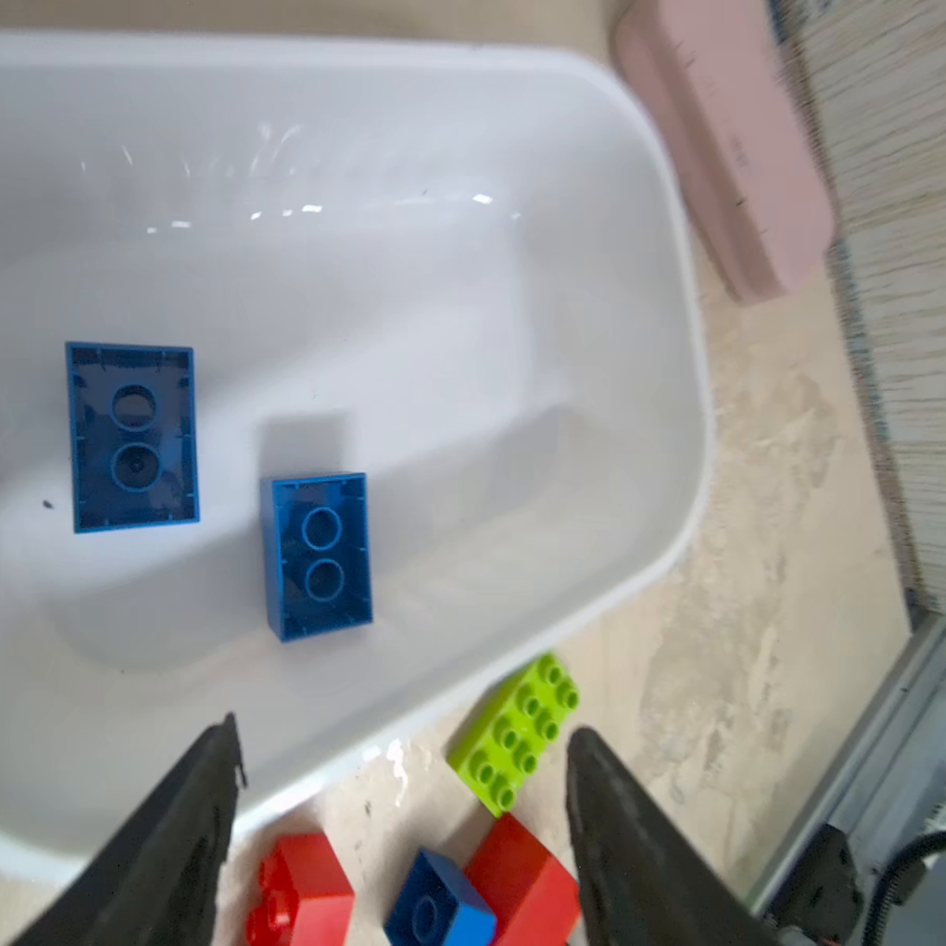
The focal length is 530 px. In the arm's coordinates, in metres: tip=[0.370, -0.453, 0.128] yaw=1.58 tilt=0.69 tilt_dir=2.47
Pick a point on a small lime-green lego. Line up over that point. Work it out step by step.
Small lime-green lego: at (514, 727)
Where the gripper would land: (283, 633)
Gap right in the image: about 0.104 m
Gap up in the image: about -0.053 m
Image right, in the arm's axes = (cos(yaw), sin(yaw)) = (cos(1.58), sin(1.58)) = (-0.009, 1.000)
Image up, in the arm's axes = (-sin(yaw), cos(yaw)) = (-1.000, -0.009)
Move = gap right * image right + gap up * image up = 0.104 * (-0.009, 1.000) + (-0.053) * (-1.000, -0.009) = (0.052, 0.104) m
Goal = tip + move = (0.370, -0.453) + (0.052, 0.104) = (0.422, -0.349) m
Length of the move = sqrt(0.052^2 + 0.104^2) = 0.116 m
Already lined up (within 0.02 m)? 0.116 >= 0.02, so no
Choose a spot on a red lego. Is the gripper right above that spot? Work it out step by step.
Red lego: at (303, 914)
Where the gripper would land: (283, 633)
Gap right in the image: about 0.008 m
Gap up in the image: about -0.089 m
Image right, in the arm's axes = (cos(yaw), sin(yaw)) = (cos(1.58), sin(1.58)) = (-0.009, 1.000)
Image up, in the arm's axes = (-sin(yaw), cos(yaw)) = (-1.000, -0.009)
Move = gap right * image right + gap up * image up = 0.008 * (-0.009, 1.000) + (-0.089) * (-1.000, -0.009) = (0.089, 0.009) m
Goal = tip + move = (0.370, -0.453) + (0.089, 0.009) = (0.459, -0.444) m
Length of the move = sqrt(0.089^2 + 0.009^2) = 0.089 m
Lined up (within 0.02 m)? 0.089 >= 0.02, so no
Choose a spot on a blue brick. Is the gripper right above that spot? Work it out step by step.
Blue brick: at (130, 382)
Where the gripper would land: (283, 633)
Gap right in the image: about -0.046 m
Gap up in the image: about 0.074 m
Image right, in the arm's axes = (cos(yaw), sin(yaw)) = (cos(1.58), sin(1.58)) = (-0.009, 1.000)
Image up, in the arm's axes = (-sin(yaw), cos(yaw)) = (-1.000, -0.009)
Move = gap right * image right + gap up * image up = -0.046 * (-0.009, 1.000) + 0.074 * (-1.000, -0.009) = (-0.074, -0.047) m
Goal = tip + move = (0.370, -0.453) + (-0.074, -0.047) = (0.296, -0.500) m
Length of the move = sqrt((-0.074)^2 + (-0.047)^2) = 0.088 m
Lined up (within 0.02 m)? 0.088 >= 0.02, so no
